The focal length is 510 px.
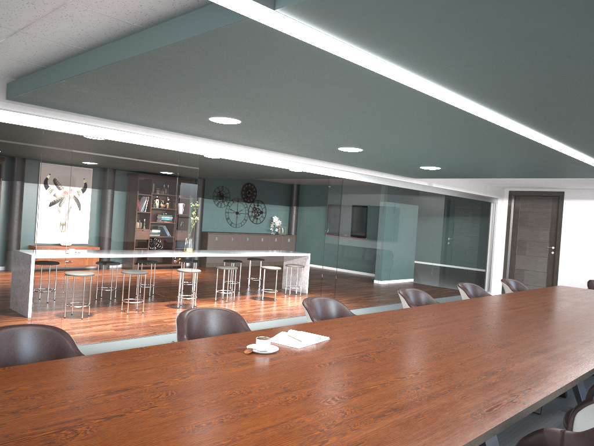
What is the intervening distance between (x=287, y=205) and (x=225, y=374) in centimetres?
1248

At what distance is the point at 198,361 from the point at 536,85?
2023 mm

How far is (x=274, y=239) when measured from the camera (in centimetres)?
1354

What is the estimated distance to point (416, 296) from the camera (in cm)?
454

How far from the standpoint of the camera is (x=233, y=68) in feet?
8.37

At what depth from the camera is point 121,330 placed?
4.69 metres

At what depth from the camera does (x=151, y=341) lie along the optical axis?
4.90 meters

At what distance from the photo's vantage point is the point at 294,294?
347 inches

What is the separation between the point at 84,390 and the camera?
1678 millimetres

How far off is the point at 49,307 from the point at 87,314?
336 millimetres

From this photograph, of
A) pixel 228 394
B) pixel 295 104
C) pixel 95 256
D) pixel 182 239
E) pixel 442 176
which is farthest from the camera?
pixel 442 176

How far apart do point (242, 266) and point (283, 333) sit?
10342 mm

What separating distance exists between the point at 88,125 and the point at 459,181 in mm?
6577

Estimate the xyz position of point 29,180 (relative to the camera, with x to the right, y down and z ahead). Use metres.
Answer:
(-2.11, -0.33, 4.05)

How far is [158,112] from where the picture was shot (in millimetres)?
3897

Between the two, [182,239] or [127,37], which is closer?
[127,37]

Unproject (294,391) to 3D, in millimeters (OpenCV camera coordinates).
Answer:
(-9, 592, 1807)

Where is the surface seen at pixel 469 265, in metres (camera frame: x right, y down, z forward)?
(3.25, 0.79, 9.70)

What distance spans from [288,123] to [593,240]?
767 centimetres

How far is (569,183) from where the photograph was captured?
336 inches

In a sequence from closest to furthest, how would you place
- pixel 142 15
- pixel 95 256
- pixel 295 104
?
pixel 142 15 < pixel 295 104 < pixel 95 256

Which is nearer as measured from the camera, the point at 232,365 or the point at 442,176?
the point at 232,365
